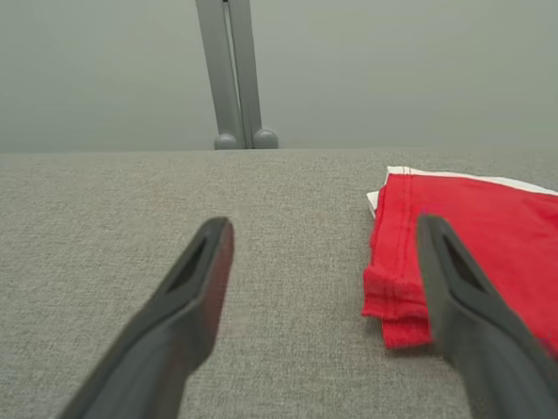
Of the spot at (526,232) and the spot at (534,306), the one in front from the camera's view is the spot at (534,306).
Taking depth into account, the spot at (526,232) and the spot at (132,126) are six hundred thirty-one millimetres apart.
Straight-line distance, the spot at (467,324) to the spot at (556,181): three hundred forty-nine millimetres.
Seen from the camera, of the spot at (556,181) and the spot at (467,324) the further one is the spot at (556,181).
